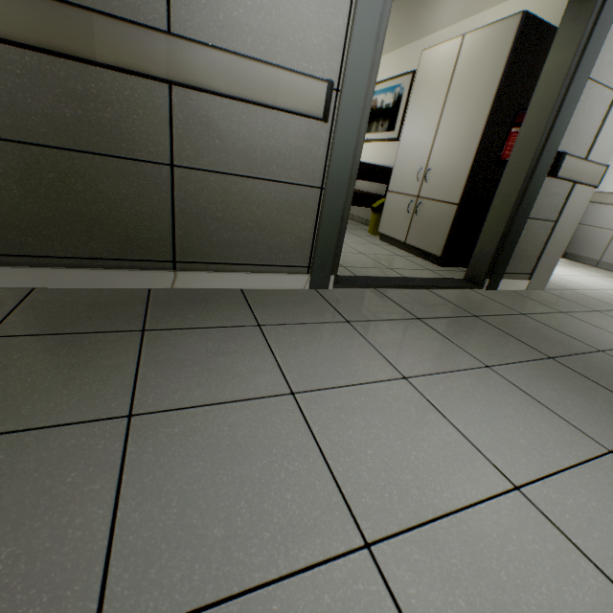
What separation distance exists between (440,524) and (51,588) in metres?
0.79

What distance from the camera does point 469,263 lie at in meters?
2.82

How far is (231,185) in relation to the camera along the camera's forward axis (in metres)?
1.64

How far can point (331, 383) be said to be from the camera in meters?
1.17

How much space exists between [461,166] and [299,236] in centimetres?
210

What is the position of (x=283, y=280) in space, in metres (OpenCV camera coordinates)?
(-0.14, -0.17, 1.97)

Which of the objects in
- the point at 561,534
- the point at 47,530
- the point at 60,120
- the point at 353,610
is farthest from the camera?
the point at 60,120

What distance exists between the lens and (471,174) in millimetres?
2912

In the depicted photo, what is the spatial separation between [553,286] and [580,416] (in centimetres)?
266

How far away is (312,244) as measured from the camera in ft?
6.43

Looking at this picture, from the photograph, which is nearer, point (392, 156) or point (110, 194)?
point (110, 194)

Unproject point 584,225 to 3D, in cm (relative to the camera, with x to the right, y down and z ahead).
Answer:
(477, -139, 526)

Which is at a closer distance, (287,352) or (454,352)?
(287,352)

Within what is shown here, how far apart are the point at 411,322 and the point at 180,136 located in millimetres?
1565

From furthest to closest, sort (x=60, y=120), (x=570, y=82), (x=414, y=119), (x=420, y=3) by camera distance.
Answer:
(x=420, y=3) > (x=414, y=119) > (x=570, y=82) > (x=60, y=120)

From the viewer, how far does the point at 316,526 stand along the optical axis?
69 cm

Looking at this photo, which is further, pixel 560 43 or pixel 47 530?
pixel 560 43

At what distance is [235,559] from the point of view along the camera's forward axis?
61 centimetres

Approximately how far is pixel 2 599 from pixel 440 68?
4419mm

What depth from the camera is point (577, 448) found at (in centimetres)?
105

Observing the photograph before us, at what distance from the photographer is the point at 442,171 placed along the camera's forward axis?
3.19 m

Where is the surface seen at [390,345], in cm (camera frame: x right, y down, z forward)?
(42, 19, 152)

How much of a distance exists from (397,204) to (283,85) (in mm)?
2651
